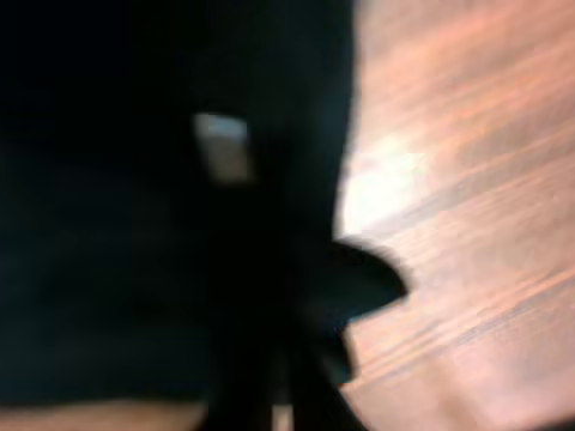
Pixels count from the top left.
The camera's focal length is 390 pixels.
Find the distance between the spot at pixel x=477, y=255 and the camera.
20.8cm
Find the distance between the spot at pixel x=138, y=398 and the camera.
23.6cm
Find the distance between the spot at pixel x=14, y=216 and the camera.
15.9cm
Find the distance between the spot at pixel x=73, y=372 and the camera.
21.7cm
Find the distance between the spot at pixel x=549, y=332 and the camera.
25.9cm
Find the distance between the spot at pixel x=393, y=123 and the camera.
15.8cm
